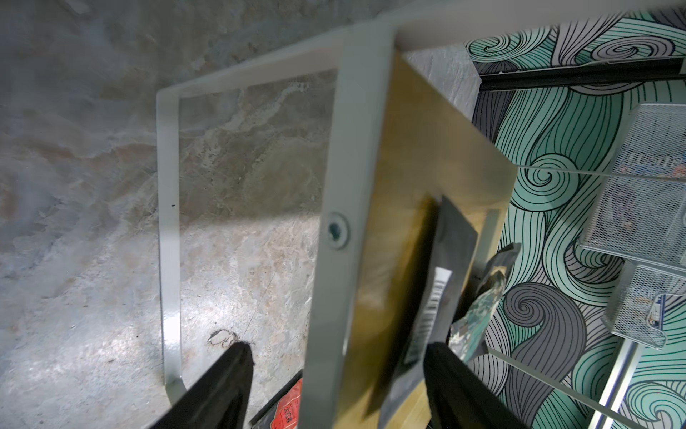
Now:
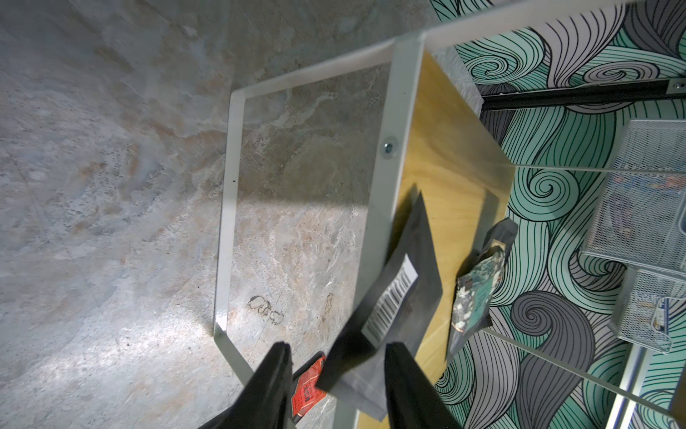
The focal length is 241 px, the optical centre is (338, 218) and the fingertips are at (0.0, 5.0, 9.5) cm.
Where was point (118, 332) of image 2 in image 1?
[24, 411]
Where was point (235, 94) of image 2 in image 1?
[163, 95]
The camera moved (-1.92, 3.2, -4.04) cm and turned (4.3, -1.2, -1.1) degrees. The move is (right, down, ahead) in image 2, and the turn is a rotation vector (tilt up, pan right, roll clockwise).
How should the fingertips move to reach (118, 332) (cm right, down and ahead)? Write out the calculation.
Same point in image 1: (24, 411)
Lens distortion: small
Without the rotation = (24, 411) rotated by (-4.3, 1.2, 1.1) degrees = (14, 430)
Parallax in x = 14 − 118 = -104 px
Pixels from centre = 14 − 338 = -324 px
Depth = (focal length × move right − pixels from centre × move ahead) ÷ parallax = (241 × (-1.92) − (-324) × (-4.04)) ÷ (-104) = (-462.72 − 1308.96) ÷ (-104) = -1771.68 ÷ (-104) = 17.0 cm
Right of the camera ≈ -15.6 cm
Down from the camera ≈ 7.5 cm
Offset = (right, down, depth) − fingertips = (-15.6, 7.5, 17.0) − (0.0, 5.0, 9.5) = (-15.6, 2.5, 7.5) cm
Is that point where the fingertips would close? no
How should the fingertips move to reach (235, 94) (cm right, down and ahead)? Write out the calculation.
Same point in image 1: (163, 95)
Lens distortion: small
Without the rotation = (163, 95) rotated by (-4.3, 1.2, 1.1) degrees = (179, 115)
Parallax in x = 179 − 235 = -56 px
Pixels from centre = 179 − 338 = -159 px
Depth = (focal length × move right − pixels from centre × move ahead) ÷ parallax = (241 × (-1.92) − (-159) × (-4.04)) ÷ (-56) = (-462.72 − 642.36) ÷ (-56) = -1105.08 ÷ (-56) = 19.7 cm
Right of the camera ≈ -8.4 cm
Down from the camera ≈ -9.4 cm
Offset = (right, down, depth) − fingertips = (-8.4, -9.4, 19.7) − (0.0, 5.0, 9.5) = (-8.4, -14.4, 10.2) cm
Is that point where the fingertips would close? no
